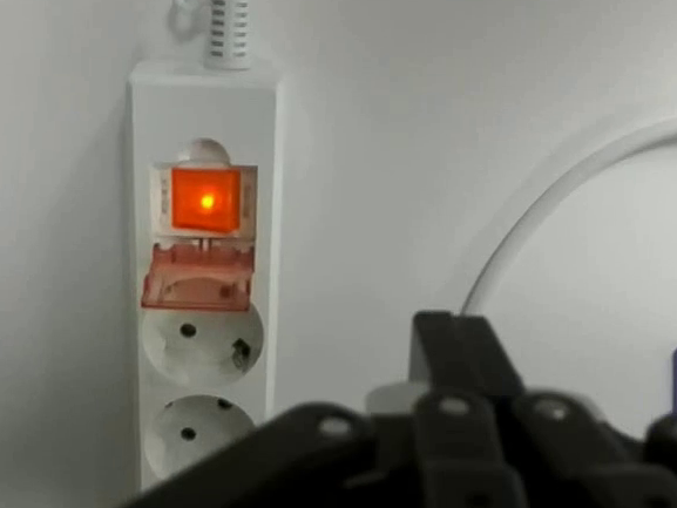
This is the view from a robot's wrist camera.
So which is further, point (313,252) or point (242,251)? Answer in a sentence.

Of point (313,252) and point (242,251), the one sitting further away is point (313,252).

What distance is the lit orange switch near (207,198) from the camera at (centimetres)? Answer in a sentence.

Judging by eye, the lit orange switch near (207,198) is 27.6 cm from the camera.

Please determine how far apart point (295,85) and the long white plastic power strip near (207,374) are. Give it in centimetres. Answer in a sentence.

The real-world distance between point (295,85) and the long white plastic power strip near (207,374) is approximately 10.6 cm.

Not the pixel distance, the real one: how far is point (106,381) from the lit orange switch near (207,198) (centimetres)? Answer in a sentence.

Measured in 3D, the distance from point (106,381) to the lit orange switch near (207,198) is 10.3 cm.

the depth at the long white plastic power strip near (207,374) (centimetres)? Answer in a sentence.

Judging by eye, the long white plastic power strip near (207,374) is 29.9 cm from the camera.

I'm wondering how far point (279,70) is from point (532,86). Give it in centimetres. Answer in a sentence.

The vector from point (532,86) to point (279,70) has a length of 8.9 cm.

